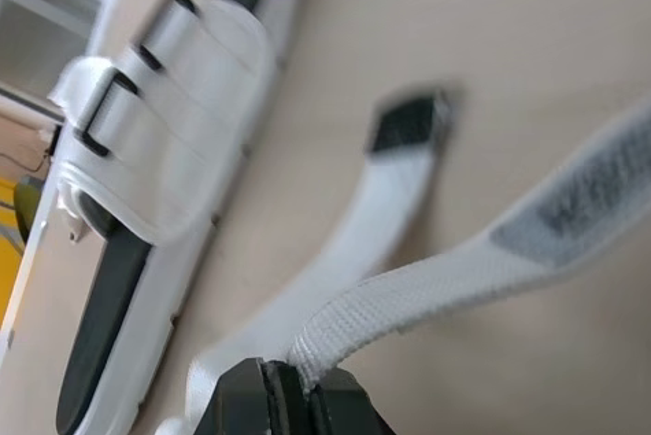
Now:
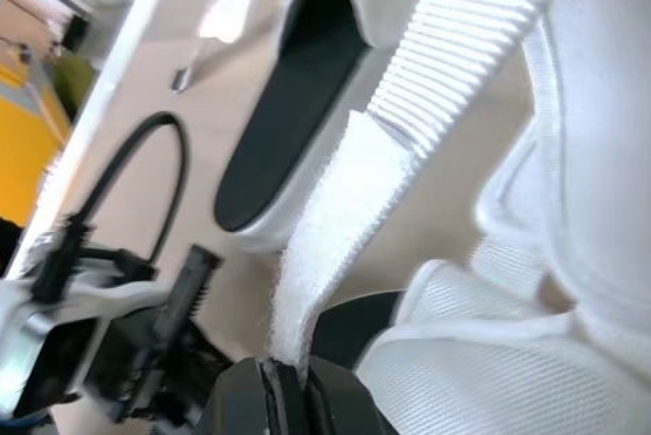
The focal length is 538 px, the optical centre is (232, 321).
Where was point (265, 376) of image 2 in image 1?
on the gripper
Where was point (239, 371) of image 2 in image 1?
on the gripper
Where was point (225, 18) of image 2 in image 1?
hidden
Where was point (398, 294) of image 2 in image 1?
out of view
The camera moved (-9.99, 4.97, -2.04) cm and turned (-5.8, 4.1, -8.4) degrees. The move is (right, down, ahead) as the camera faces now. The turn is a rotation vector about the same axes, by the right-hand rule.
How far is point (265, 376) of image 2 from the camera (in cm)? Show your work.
In image 1: it moves with the camera, so can't triangulate
Depth by eye ~ 7.8 cm
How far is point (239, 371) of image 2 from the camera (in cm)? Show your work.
In image 1: it moves with the camera, so can't triangulate
Depth by eye ~ 7.9 cm
